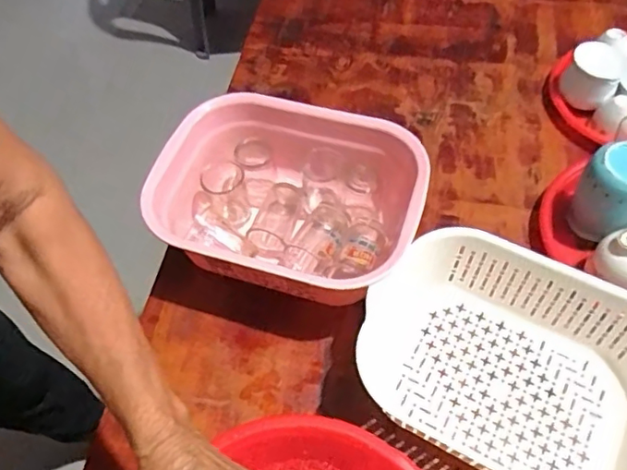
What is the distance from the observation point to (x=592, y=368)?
0.618m

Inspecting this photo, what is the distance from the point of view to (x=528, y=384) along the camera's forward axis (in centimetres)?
61.4

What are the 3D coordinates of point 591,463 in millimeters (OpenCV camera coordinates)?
(273, 224, 568)

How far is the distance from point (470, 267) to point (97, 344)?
16.49 inches

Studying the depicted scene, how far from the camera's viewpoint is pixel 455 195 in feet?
2.500

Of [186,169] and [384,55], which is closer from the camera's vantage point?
[186,169]

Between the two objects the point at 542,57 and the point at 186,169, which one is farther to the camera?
the point at 542,57

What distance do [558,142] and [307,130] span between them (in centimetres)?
36.2

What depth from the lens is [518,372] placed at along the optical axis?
621mm

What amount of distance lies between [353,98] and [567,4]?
1.414 feet

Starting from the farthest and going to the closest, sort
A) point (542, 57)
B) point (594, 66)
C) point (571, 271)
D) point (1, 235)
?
point (542, 57)
point (594, 66)
point (571, 271)
point (1, 235)

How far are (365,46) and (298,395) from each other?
58.7 cm

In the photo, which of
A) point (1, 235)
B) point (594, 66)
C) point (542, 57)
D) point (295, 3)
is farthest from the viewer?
point (295, 3)

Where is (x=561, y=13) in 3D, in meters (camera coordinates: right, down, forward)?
(0.413, -0.369, 0.959)

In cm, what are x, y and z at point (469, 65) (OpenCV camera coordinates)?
(24.4, -26.6, 89.8)

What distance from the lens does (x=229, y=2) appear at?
5.224ft

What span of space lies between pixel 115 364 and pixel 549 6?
931 millimetres

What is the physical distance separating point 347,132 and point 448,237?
0.188 meters

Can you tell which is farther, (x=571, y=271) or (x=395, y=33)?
(x=395, y=33)

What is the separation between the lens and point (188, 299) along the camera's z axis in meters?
0.732

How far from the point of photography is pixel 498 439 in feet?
1.914

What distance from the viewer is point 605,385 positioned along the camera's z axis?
2.002ft

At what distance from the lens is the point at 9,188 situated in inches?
13.23
